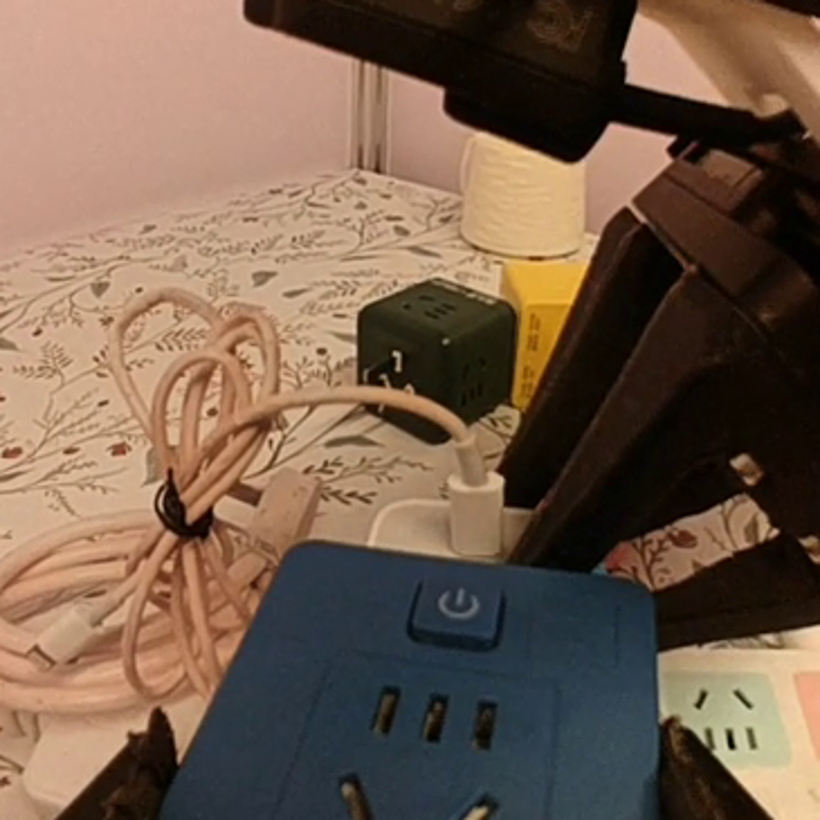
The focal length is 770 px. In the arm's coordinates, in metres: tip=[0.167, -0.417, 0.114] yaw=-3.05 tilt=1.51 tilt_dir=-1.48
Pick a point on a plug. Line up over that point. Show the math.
Plug: pixel (425, 744)
Going straight down, the gripper lands at: (409, 772)
Offset right in the picture ≈ 0.001 m
Offset up in the picture ≈ -0.001 m
Picture right, in the arm's axes = (cos(yaw), sin(yaw)) = (cos(-3.05), sin(-3.05)) = (-0.996, -0.091)
Picture up, in the arm's axes = (-sin(yaw), cos(yaw)) = (0.091, -0.996)
Move = offset right × picture right + offset up × picture up = 0.001 × (-0.996, -0.091) + (-0.001) × (0.091, -0.996) = (-0.001, 0.001) m
Goal = tip + move = (0.167, -0.417) + (-0.001, 0.001) = (0.166, -0.416) m
Distance to move = √((-0.001)² + 0.001²) = 0.001 m
Lined up to begin with (within 0.02 m)? 0.001 < 0.02, so yes
